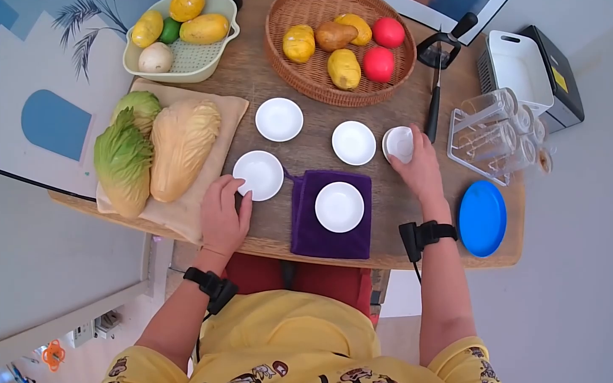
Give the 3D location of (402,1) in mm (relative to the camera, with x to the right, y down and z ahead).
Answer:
(260, -512, 532)

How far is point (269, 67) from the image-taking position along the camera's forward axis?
487 mm

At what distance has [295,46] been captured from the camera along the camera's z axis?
0.44 metres

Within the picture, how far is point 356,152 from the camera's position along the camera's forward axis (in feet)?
1.56

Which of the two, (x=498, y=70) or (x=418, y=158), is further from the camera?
(x=498, y=70)

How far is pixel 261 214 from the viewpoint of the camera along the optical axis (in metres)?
0.46

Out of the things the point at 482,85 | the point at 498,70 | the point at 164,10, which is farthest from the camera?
the point at 482,85

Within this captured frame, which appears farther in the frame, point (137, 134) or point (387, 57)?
point (387, 57)

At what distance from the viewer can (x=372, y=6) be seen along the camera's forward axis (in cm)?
53.3

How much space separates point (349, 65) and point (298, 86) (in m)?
0.11

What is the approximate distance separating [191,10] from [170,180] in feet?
1.11

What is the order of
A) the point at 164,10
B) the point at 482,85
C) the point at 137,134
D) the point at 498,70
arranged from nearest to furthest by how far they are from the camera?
1. the point at 137,134
2. the point at 164,10
3. the point at 498,70
4. the point at 482,85

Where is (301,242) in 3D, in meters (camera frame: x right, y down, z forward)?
(-0.009, 0.088, 0.442)

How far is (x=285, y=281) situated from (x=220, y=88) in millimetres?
440

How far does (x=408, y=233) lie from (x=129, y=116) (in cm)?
48.7

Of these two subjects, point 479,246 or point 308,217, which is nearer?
point 308,217

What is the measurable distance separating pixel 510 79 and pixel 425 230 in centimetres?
51.4

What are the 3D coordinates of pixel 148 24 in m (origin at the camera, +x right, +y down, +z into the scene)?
(-0.314, -0.324, 0.363)

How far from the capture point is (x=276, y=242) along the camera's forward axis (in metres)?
0.46

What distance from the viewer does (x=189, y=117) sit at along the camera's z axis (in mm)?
358

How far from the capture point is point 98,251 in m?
0.67

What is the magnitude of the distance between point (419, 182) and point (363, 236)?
0.462 ft

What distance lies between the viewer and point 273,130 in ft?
1.48
